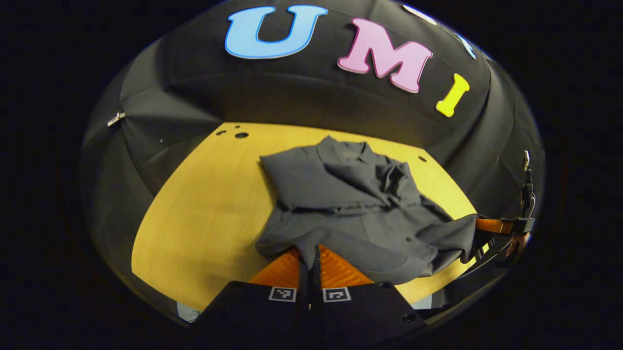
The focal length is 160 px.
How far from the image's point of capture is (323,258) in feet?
0.372

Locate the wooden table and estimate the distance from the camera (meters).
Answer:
[204,209], 0.270 meters

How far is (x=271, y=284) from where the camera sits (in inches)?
2.92

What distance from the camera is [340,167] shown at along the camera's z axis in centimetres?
36.5

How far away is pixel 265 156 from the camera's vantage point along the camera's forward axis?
39.4cm

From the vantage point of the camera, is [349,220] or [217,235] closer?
[217,235]

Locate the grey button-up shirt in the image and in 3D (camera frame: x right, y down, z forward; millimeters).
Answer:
(350, 209), at (80, 69, 301)

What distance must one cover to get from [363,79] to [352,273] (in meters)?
0.614

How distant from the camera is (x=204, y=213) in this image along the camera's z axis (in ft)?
0.859

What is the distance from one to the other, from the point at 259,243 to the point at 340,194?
184 millimetres

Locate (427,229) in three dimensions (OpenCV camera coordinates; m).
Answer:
(0.286, 0.142, 0.286)

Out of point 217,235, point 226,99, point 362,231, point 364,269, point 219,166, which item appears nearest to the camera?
point 364,269

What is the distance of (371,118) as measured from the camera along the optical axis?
58.9 cm

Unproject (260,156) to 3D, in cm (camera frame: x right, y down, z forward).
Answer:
(-13.6, -6.8, 40.0)

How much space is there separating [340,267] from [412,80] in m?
0.700

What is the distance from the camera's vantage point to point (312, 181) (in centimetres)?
32.0

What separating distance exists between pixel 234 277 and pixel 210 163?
0.355m

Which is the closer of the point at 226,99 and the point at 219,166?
the point at 219,166

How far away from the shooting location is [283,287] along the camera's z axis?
7.2cm
